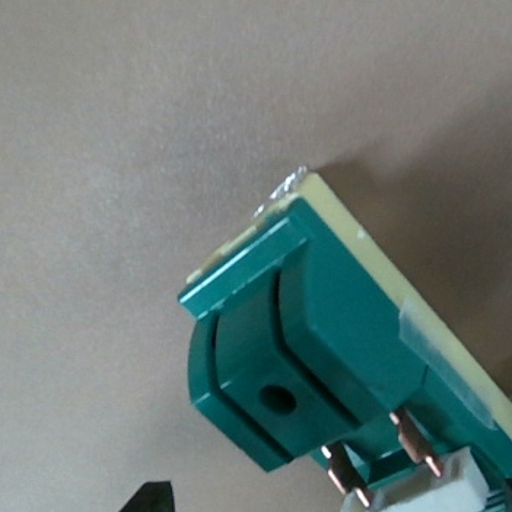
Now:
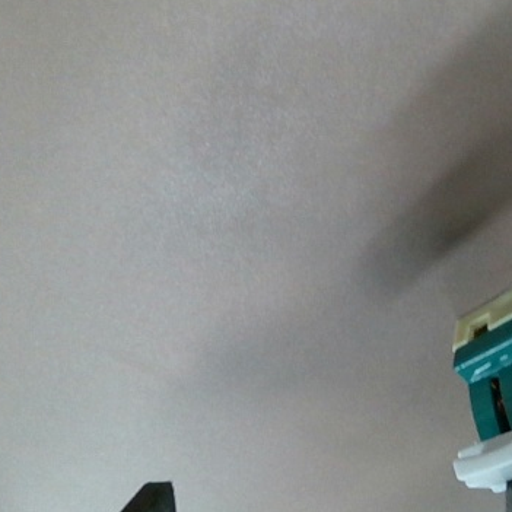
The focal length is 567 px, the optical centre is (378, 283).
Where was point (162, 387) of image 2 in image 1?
out of view
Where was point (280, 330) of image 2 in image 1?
[18, 267]
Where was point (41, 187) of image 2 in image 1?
out of view
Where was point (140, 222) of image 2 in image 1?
out of view
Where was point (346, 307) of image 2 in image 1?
[84, 236]
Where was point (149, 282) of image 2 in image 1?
out of view
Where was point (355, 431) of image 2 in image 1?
[122, 401]
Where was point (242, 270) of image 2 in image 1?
out of view
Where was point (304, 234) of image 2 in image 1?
[20, 137]
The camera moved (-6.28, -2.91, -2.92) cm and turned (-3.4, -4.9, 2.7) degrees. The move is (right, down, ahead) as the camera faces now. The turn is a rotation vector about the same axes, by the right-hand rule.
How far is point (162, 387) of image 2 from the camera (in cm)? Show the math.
In image 1: out of view, so can't triangulate
Depth ≈ 25.6 cm
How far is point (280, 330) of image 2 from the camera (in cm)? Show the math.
In image 1: (18, 267)
Lens distortion: small
With the camera's turn undone = (18, 267) rotated by (3.4, 4.9, -2.7) degrees = (81, 250)
Shift in x = 81 - 280 = -199 px
Pixels from centre = 81 - 378 = -297 px
Depth = (focal length * move right - pixels from centre * move ahead) / shift = (567 * (-6.28) - (-297) * (-2.92)) / (-199) = (-3560.76 - 867.24) / (-199) = -4428 / (-199) = 22.3 cm
